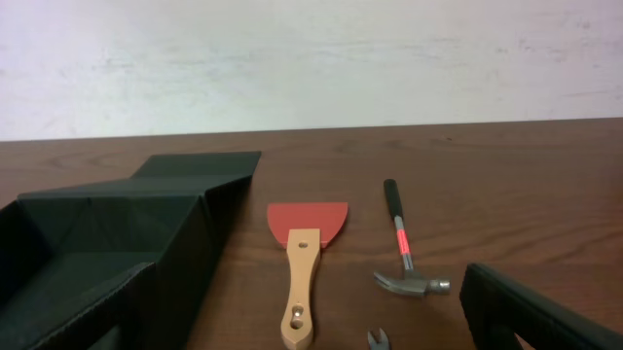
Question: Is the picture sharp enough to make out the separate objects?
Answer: Yes, fairly sharp.

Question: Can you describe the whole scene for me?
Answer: A few tools lie on a brown wooden surface in front of a plain white wall. There is a hammer with a black and red handle, a flat tool with a red head and a wooden handle, and the end of a grey metal tool at the bottom edge. A dark open box is on the left, and a dark gripper finger comes in at the lower right.

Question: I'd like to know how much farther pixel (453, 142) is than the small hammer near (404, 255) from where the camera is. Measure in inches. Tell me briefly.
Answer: Depth-wise, pixel (453, 142) exceeds the small hammer near (404, 255) by 8.3 inches.

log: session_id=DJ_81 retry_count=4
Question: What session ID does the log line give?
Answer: The session ID is DJ_81.

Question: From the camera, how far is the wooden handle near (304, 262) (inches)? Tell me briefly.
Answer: In this image, the depth of the wooden handle near (304, 262) is roughly 11.8 inches.

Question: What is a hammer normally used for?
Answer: Driving in nails.

